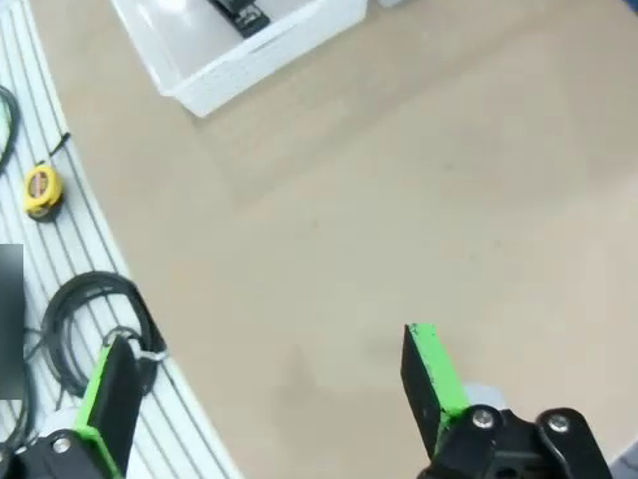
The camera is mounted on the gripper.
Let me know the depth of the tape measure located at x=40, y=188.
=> 56.9 centimetres.
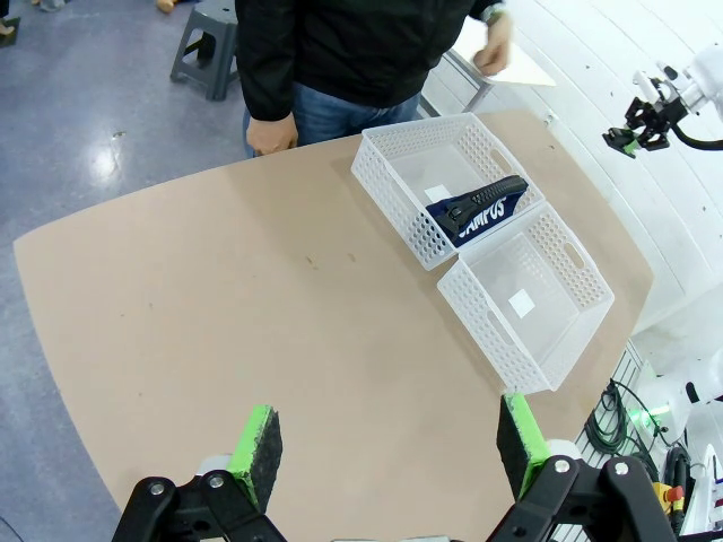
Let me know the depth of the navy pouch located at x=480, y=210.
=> 54.6 centimetres.
